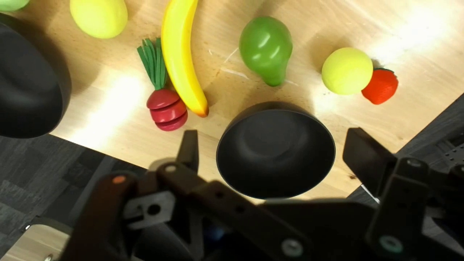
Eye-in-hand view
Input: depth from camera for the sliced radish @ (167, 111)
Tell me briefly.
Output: 364 millimeters, roughly.
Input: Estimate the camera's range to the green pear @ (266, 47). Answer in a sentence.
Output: It's 289 millimeters away.
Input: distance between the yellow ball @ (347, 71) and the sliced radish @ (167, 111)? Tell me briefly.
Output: Approximately 235 millimeters.
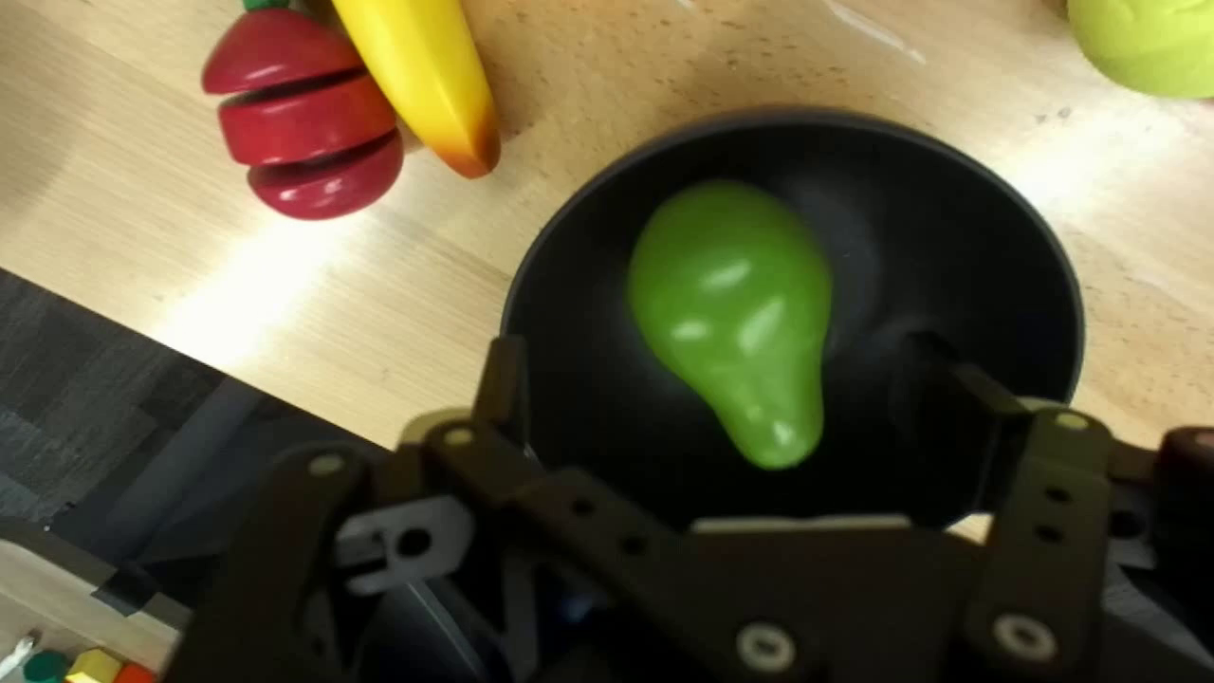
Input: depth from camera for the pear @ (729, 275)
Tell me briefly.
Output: 201 millimeters, roughly.
